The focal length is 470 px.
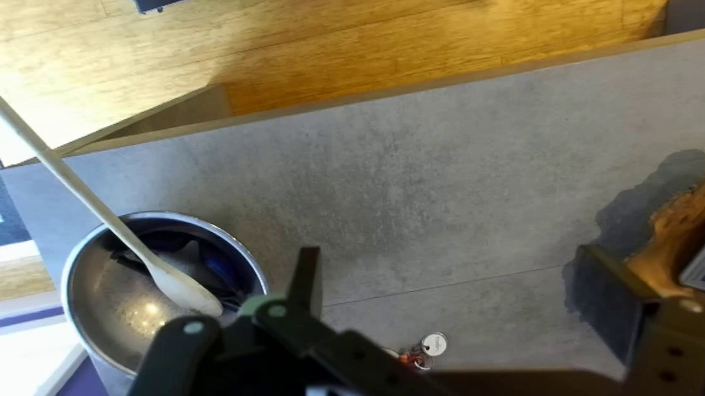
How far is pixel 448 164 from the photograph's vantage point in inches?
19.11

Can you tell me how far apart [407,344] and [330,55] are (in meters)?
0.824

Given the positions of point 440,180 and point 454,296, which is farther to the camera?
point 454,296

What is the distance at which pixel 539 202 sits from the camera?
503mm

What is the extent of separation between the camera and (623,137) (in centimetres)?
47.8

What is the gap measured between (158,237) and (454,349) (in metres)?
0.365

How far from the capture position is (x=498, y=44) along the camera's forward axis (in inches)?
46.36

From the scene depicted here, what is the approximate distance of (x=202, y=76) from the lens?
1.197m

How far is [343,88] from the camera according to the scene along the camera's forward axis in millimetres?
1209

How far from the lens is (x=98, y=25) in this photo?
1155 mm

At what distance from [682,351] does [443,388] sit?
0.163 ft

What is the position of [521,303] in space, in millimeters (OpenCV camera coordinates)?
(200, 126, 547)

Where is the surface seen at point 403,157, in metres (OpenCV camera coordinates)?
(0.052, -0.041, 0.482)

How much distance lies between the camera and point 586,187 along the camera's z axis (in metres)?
0.498

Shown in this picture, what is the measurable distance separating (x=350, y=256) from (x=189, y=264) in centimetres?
17.0

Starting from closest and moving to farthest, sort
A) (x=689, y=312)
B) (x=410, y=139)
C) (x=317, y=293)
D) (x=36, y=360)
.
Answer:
(x=689, y=312), (x=317, y=293), (x=410, y=139), (x=36, y=360)

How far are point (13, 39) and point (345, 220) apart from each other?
112.7 centimetres

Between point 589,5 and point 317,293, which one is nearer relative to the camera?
point 317,293

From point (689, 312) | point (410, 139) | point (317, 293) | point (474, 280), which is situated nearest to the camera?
point (689, 312)

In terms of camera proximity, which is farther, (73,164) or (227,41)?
(227,41)

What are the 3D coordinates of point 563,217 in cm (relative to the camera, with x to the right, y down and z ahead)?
(23.1, 2.2, 50.9)

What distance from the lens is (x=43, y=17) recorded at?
3.770ft

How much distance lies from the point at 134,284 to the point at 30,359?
33.82 inches
